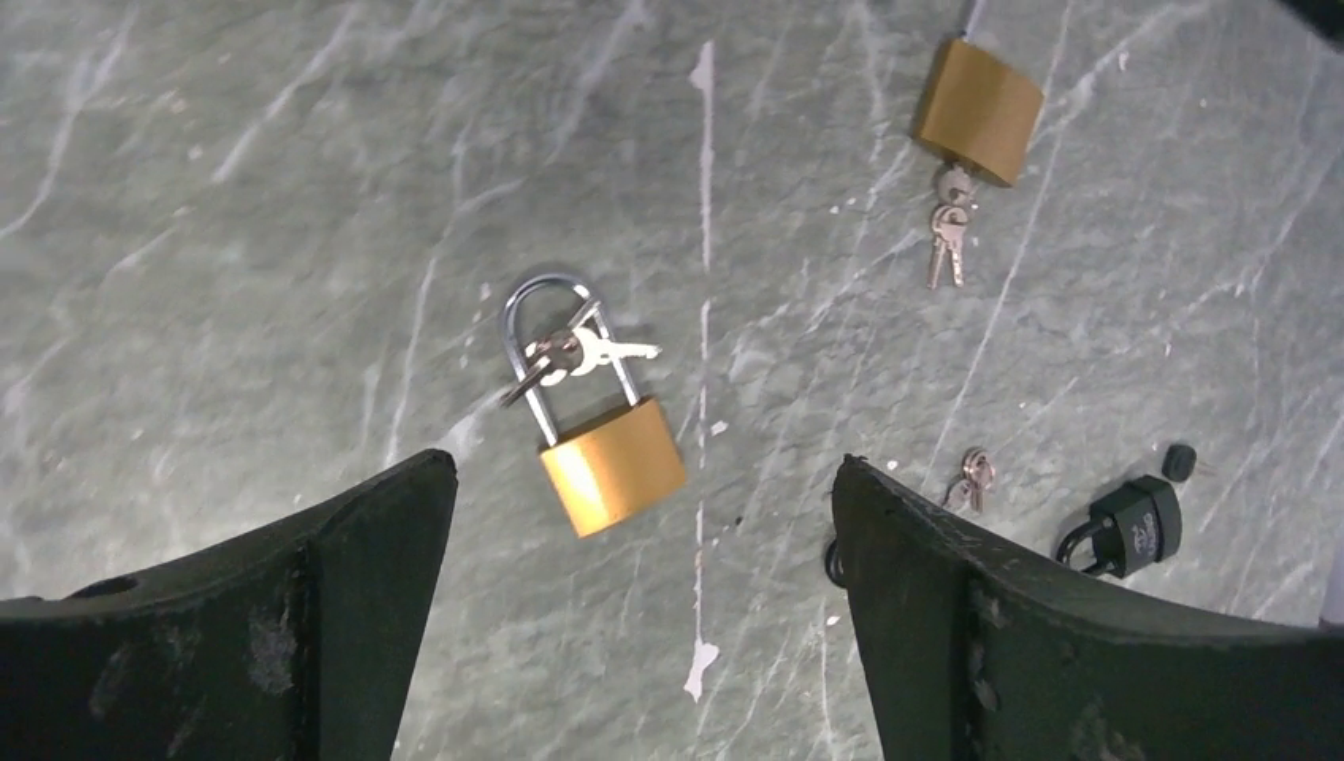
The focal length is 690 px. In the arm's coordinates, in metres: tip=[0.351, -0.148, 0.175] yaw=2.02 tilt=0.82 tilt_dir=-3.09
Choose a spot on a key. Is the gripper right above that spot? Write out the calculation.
Key: at (599, 349)
Where the gripper would land: (515, 371)
Gap right in the image ≈ 0.037 m
Gap up in the image ≈ 0.009 m
Image right, in the arm's axes = (cos(yaw), sin(yaw)) = (cos(2.02), sin(2.02)) = (-0.434, 0.901)
Image up, in the arm's axes = (-sin(yaw), cos(yaw)) = (-0.901, -0.434)
Move = gap right × image right + gap up × image up = 0.037 × (-0.434, 0.901) + 0.009 × (-0.901, -0.434) = (-0.024, 0.029) m
Goal = tip + move = (0.351, -0.148) + (-0.024, 0.029) = (0.327, -0.119) m
Distance to move = √((-0.024)² + 0.029²) = 0.038 m
Lined up (within 0.02 m)? 0.038 ≥ 0.02, so no
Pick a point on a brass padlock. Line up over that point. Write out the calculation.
Brass padlock: at (981, 99)
Where the gripper would land: (515, 371)
Gap right in the image ≈ 0.226 m
Gap up in the image ≈ 0.131 m
Image right, in the arm's axes = (cos(yaw), sin(yaw)) = (cos(2.02), sin(2.02)) = (-0.434, 0.901)
Image up, in the arm's axes = (-sin(yaw), cos(yaw)) = (-0.901, -0.434)
Move = gap right × image right + gap up × image up = 0.226 × (-0.434, 0.901) + 0.131 × (-0.901, -0.434) = (-0.216, 0.147) m
Goal = tip + move = (0.351, -0.148) + (-0.216, 0.147) = (0.135, -0.001) m
Distance to move = √((-0.216)² + 0.147²) = 0.261 m
Already lined up (within 0.02 m)? 0.261 ≥ 0.02, so no
